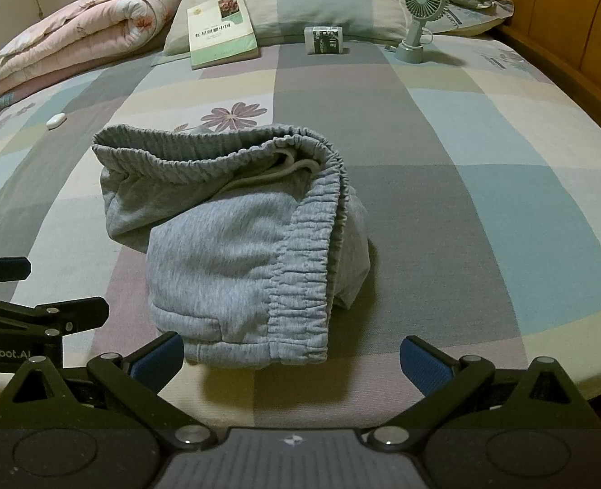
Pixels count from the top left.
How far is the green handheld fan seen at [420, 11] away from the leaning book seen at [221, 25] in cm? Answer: 48
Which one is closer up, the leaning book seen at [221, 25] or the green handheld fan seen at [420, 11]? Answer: green handheld fan
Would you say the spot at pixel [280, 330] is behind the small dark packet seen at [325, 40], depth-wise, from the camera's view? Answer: no
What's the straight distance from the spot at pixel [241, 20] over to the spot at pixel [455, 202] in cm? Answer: 69
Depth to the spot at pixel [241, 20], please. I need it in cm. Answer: 70
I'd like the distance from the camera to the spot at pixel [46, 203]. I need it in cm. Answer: 42
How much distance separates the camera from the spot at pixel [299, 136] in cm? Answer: 21
